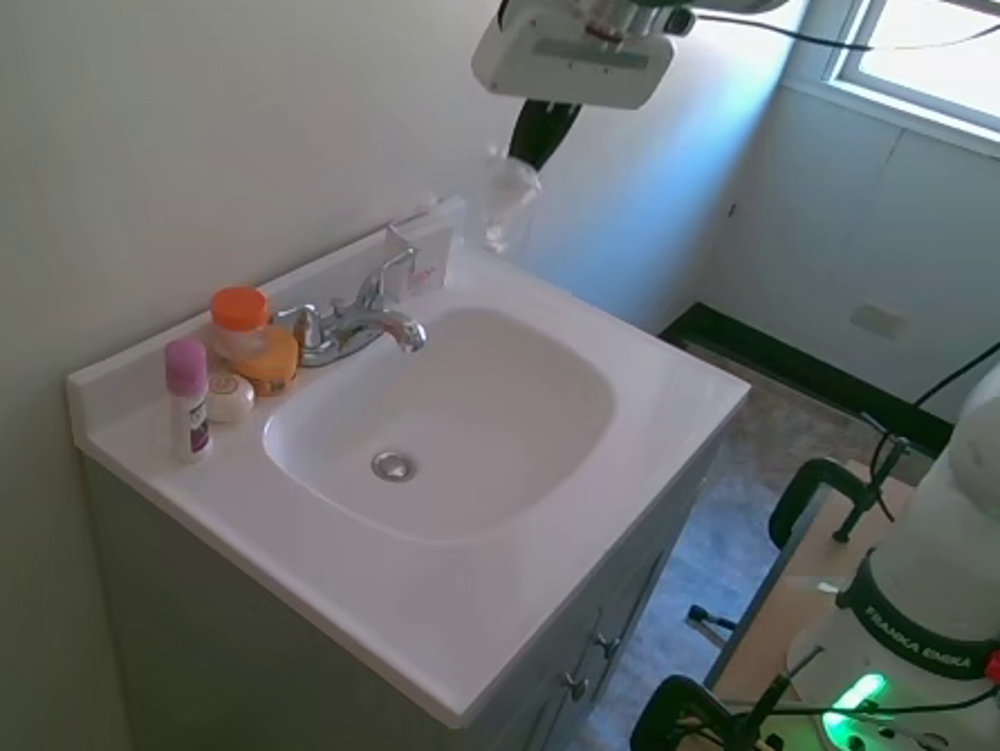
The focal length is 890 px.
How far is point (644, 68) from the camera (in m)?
0.82
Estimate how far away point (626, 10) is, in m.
0.73
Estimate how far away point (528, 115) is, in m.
0.84
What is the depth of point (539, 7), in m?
0.72
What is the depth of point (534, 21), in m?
0.73
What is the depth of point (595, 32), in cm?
75.6
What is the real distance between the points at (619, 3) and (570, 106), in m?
0.12
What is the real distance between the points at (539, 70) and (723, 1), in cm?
17.4
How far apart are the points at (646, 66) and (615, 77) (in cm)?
3.4
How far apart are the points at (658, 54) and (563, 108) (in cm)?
9.7
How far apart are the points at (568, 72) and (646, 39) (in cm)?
7.4
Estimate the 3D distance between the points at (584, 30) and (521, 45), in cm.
6.2
